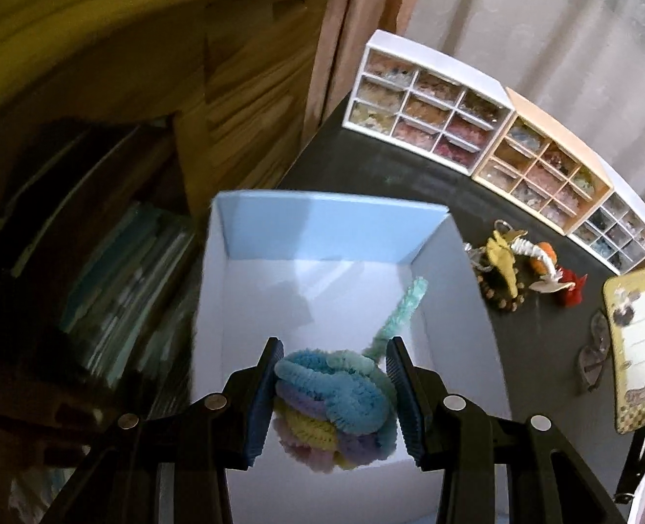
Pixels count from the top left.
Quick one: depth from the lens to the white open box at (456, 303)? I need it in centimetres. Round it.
19
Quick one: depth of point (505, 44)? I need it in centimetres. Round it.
52
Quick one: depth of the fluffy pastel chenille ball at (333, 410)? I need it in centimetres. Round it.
8
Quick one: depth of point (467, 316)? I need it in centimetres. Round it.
18
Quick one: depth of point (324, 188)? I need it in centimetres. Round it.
28
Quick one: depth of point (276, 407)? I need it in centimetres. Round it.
9
